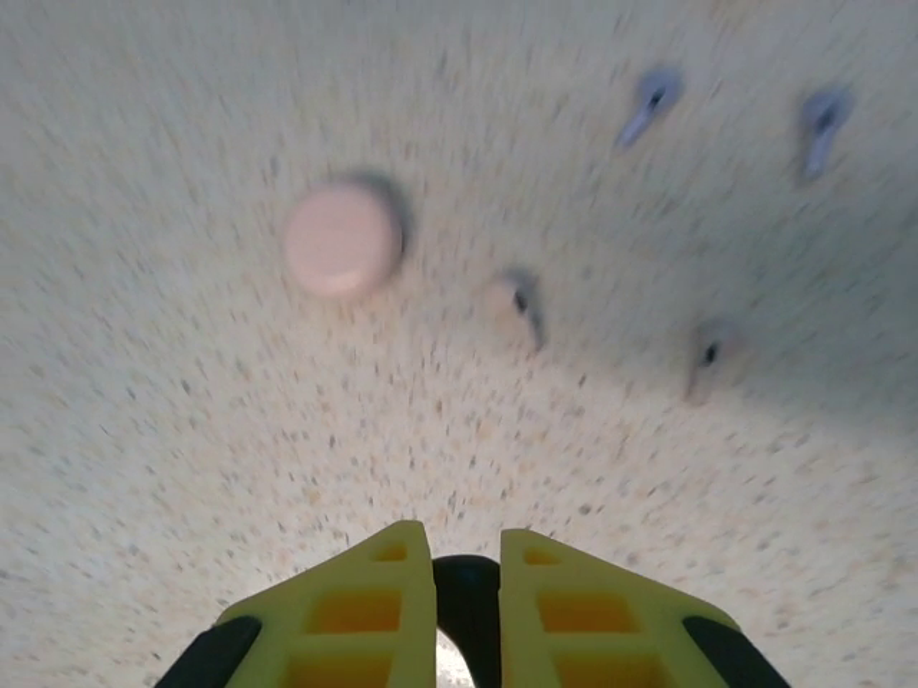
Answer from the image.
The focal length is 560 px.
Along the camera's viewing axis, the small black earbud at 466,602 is 8.9 centimetres out.
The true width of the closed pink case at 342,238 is 4.8 centimetres.
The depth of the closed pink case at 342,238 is 21.9 centimetres.
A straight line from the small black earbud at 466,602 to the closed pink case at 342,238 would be 16.1 centimetres long.
